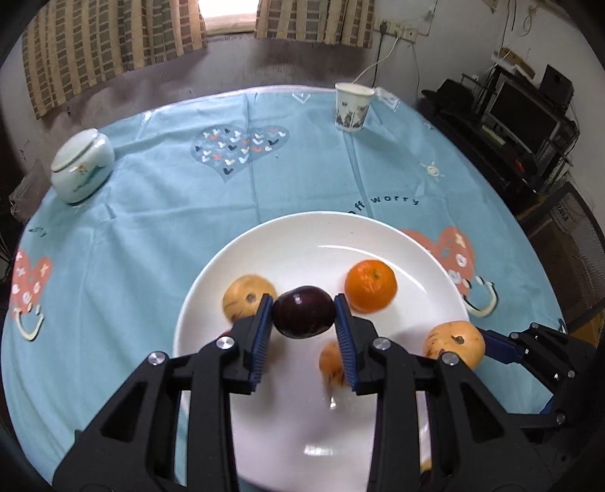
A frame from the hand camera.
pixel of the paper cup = (352, 106)
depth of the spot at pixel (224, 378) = 6.5cm
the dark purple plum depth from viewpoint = 11.1cm
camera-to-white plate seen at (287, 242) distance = 21.9cm
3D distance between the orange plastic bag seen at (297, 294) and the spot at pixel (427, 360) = no orange plastic bag in this image
